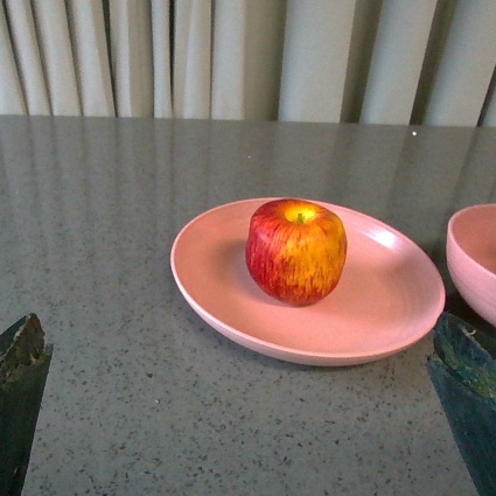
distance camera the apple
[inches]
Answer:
~11.6 inches.
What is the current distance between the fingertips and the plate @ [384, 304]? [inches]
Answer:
~10.4 inches.
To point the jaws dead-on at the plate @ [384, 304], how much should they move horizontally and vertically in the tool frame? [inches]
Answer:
5.1 inches to the right; 5.7 inches down.
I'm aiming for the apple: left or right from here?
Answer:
Right.
